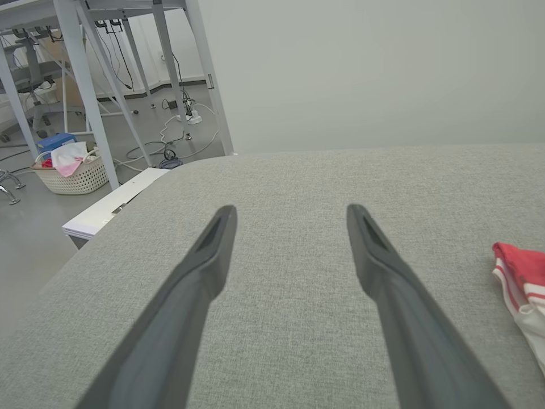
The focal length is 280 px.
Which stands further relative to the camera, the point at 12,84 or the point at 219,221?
the point at 12,84

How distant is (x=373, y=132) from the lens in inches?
26.17

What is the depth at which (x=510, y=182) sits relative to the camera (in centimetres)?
29.9

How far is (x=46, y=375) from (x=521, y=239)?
0.41 metres

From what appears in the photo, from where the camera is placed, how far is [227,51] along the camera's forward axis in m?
0.63

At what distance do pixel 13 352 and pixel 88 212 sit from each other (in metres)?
0.64

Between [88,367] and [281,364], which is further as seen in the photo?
[88,367]

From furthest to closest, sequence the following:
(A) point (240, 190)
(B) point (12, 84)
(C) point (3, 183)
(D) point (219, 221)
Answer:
1. (C) point (3, 183)
2. (B) point (12, 84)
3. (A) point (240, 190)
4. (D) point (219, 221)

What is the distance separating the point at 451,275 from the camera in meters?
0.22

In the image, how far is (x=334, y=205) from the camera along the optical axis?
0.32 meters

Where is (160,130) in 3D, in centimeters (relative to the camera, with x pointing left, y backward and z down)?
(76.8, -190.9, -51.6)

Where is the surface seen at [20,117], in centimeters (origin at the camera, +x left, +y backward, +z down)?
(131.5, -140.9, -45.4)

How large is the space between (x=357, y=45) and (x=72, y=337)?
0.65 m

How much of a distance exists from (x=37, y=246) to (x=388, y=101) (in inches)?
51.51

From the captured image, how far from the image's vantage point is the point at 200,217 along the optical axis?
347 millimetres

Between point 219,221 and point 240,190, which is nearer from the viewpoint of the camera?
point 219,221

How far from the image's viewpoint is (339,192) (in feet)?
1.10

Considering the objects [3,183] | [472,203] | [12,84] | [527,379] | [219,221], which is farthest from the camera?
[3,183]

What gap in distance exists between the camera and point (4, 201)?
1.45m

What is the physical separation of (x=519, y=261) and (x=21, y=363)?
40.5cm

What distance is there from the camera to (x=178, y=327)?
0.212 feet

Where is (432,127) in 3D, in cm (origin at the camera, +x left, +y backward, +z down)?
(-37.4, -62.4, -18.0)

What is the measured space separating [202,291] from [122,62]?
289.4cm
